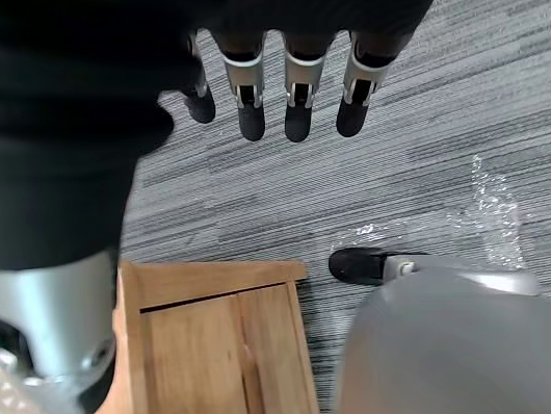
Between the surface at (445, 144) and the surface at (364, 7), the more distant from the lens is the surface at (445, 144).
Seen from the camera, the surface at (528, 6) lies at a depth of 573 millimeters.
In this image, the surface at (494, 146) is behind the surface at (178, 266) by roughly 252 millimeters.
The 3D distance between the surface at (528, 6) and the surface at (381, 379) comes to 742 millimeters.
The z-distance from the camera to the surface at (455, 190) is 590 millimeters.
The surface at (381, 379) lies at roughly 164 millimeters from the camera.
